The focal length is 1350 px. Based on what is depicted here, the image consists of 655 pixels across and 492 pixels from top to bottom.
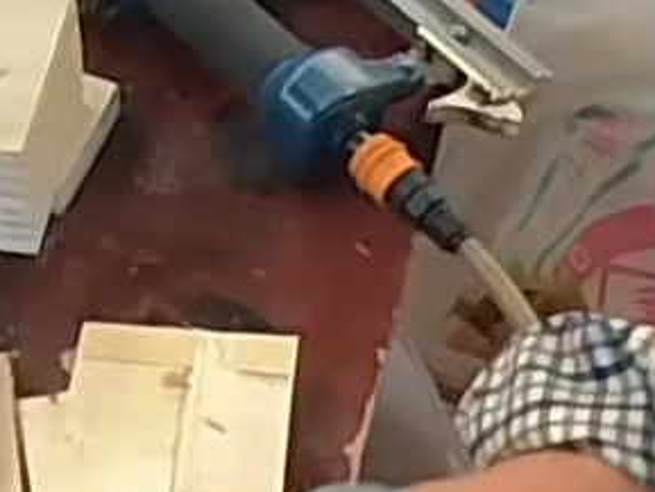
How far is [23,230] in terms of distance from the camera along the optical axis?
0.570 m

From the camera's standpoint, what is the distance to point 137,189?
0.636 meters

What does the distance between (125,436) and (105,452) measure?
1.0 centimetres

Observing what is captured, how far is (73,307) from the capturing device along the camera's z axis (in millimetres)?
591

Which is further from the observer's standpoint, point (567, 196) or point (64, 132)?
point (567, 196)

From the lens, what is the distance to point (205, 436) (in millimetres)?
539

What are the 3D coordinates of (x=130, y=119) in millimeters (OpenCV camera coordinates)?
(-96, -62, 657)

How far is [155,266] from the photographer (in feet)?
1.983

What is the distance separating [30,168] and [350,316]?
0.507 ft

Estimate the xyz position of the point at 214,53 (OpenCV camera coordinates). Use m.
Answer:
(-0.056, -0.095, 0.659)

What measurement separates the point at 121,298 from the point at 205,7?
153 mm

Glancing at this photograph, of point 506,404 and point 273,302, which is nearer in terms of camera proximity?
point 506,404

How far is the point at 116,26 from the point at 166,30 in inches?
0.95

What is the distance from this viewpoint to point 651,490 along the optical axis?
33.1cm

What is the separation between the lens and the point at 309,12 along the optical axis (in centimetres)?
71.1

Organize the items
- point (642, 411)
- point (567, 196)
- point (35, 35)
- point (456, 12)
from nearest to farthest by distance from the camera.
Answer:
point (642, 411) < point (35, 35) < point (456, 12) < point (567, 196)

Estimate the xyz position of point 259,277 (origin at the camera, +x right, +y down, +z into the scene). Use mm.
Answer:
(-31, 14, 609)

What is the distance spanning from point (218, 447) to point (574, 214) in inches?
22.85

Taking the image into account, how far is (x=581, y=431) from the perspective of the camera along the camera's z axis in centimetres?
34.4

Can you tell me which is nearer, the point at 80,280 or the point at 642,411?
the point at 642,411

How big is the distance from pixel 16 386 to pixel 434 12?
273mm

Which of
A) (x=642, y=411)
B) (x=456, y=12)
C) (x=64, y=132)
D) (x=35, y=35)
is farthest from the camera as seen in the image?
(x=456, y=12)

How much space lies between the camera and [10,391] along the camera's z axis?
0.552 meters
